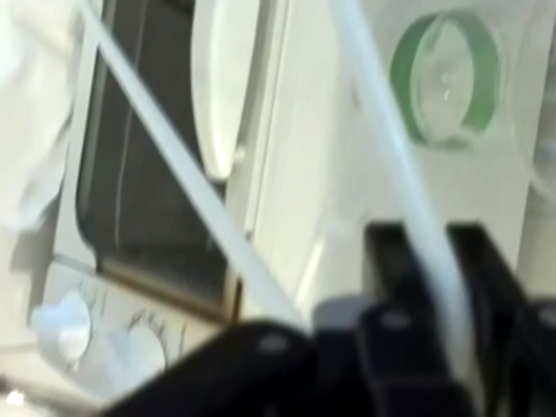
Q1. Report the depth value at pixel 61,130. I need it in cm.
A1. 52.8 centimetres.

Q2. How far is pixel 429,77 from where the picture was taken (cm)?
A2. 38.1 centimetres.

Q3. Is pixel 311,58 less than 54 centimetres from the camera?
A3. Yep.

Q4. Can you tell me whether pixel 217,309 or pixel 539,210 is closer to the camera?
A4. Pixel 217,309.

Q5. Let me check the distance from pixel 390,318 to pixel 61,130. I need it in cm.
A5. 43.2 centimetres.

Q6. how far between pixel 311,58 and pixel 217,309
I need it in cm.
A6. 12.4 centimetres.

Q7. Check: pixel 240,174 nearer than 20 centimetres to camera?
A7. Nope.

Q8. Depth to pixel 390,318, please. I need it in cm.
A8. 12.8 centimetres.

